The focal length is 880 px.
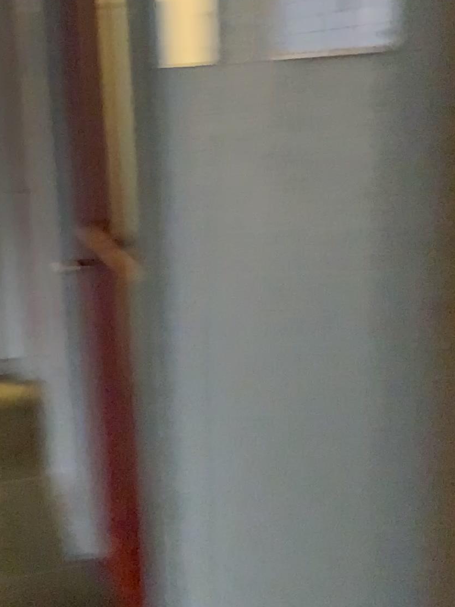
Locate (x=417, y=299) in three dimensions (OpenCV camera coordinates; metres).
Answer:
(0.15, 0.00, 0.68)

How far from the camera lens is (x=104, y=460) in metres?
1.57

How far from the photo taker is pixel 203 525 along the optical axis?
1092 mm

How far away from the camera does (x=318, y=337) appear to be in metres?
0.76

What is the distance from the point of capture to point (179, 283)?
1.07 metres

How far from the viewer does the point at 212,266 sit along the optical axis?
964 millimetres

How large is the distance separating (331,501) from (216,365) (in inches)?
10.8

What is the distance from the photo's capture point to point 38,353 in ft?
8.83

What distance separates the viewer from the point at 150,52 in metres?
1.07

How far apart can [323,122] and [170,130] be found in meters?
0.36

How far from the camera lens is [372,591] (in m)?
0.67

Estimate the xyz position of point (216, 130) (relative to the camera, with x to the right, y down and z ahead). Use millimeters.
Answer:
(-12, -179, 905)

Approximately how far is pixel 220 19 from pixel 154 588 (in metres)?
0.89

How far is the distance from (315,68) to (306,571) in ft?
1.44

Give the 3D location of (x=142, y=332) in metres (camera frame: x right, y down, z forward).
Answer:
(-0.12, 0.04, 1.25)

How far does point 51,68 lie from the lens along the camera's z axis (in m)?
1.96
